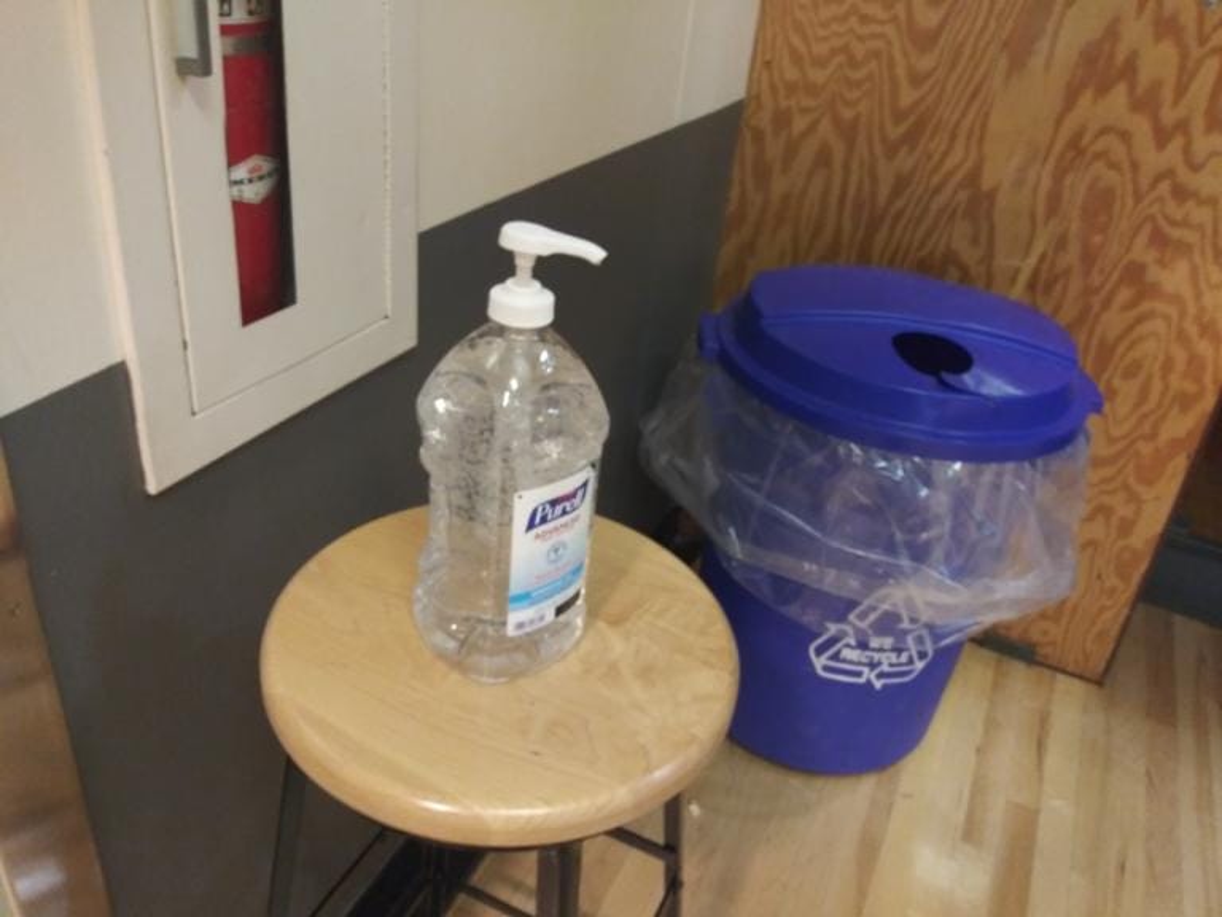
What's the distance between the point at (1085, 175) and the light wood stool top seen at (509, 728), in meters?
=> 1.03
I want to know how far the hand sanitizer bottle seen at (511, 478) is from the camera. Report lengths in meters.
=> 1.13
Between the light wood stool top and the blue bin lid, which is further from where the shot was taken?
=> blue bin lid
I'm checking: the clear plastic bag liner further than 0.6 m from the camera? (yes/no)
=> yes
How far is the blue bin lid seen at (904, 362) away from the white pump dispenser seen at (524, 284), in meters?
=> 0.55
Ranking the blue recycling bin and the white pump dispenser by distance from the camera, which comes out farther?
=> blue recycling bin
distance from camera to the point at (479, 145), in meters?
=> 1.35
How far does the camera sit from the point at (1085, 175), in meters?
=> 1.76
